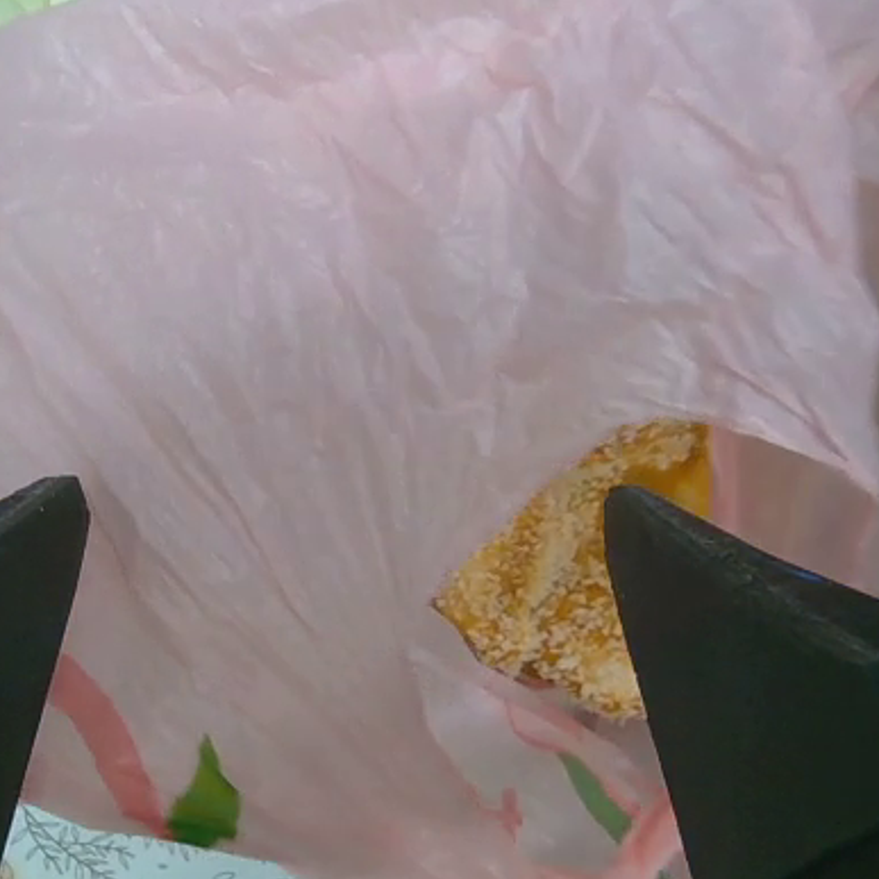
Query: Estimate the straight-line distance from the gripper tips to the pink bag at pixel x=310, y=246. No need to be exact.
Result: 43 mm
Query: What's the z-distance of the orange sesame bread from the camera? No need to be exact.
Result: 258 mm
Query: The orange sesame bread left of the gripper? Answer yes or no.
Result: no
